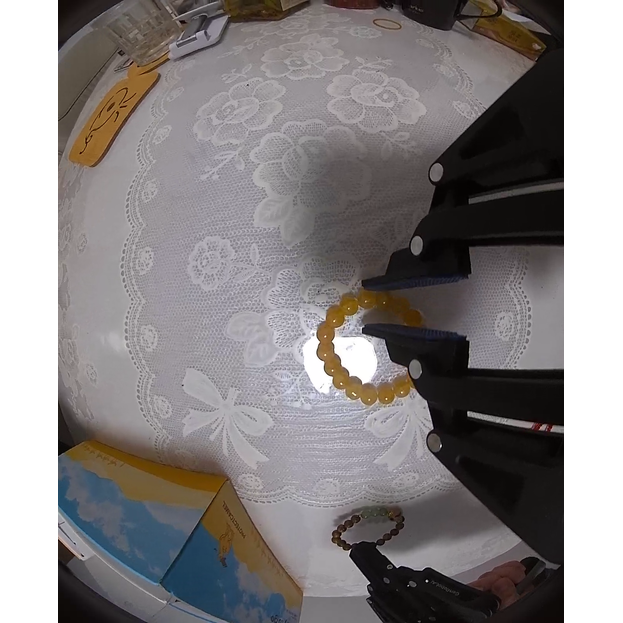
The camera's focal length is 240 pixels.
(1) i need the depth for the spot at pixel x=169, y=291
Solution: Approximately 142 mm
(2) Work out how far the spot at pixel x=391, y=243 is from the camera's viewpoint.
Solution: Approximately 127 mm
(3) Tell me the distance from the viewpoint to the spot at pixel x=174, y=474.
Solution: Approximately 142 mm
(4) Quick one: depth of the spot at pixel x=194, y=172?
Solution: Approximately 135 mm
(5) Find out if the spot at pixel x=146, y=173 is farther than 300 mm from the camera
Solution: No
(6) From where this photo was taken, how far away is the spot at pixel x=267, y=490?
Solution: Approximately 146 mm
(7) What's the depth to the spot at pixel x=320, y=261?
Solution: Approximately 132 mm
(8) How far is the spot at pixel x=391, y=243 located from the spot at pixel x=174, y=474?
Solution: Approximately 244 mm
